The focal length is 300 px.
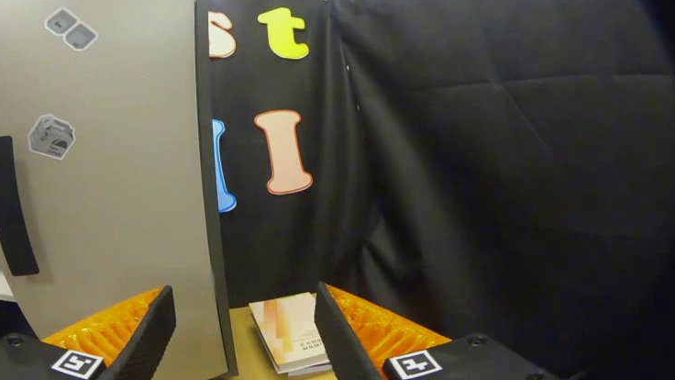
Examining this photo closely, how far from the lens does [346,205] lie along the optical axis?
109.7cm

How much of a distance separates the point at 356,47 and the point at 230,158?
687 millimetres

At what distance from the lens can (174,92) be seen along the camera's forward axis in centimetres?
27.5

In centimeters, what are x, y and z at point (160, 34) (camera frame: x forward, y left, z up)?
(24.6, 19.4, 20.9)

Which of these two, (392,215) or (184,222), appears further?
(392,215)

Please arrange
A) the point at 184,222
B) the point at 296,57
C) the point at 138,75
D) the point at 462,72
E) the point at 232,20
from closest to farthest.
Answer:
the point at 138,75 < the point at 184,222 < the point at 462,72 < the point at 232,20 < the point at 296,57

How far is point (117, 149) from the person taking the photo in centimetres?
24.5

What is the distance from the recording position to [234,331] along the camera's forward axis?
28.69 inches

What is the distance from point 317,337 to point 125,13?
74.2cm

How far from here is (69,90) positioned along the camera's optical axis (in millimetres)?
190

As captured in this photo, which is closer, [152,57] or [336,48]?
[152,57]

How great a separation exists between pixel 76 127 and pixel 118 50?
0.113 m

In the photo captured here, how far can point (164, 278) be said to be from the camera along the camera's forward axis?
1.006ft

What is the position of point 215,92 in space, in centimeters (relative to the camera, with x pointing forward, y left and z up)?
(81.8, 37.5, 35.8)

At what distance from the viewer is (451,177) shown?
811 millimetres

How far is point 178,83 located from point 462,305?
95.2cm

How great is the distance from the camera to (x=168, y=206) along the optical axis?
0.297 metres

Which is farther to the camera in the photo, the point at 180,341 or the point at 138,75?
the point at 180,341

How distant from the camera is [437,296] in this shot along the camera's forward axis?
0.858 metres

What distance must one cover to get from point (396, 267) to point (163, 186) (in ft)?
2.972

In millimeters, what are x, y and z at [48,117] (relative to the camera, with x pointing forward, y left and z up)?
(179, 292, 83)

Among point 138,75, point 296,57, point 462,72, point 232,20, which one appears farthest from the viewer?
point 296,57

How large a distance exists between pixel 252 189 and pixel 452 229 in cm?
64.5
